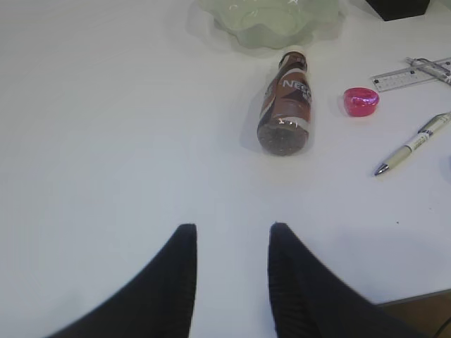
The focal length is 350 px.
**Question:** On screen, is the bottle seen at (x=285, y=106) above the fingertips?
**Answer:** Yes.

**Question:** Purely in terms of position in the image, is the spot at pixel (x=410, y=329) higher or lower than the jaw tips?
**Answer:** The spot at pixel (x=410, y=329) is lower in the image.

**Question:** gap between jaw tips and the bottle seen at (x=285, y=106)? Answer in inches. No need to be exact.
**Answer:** Close to 11 in.

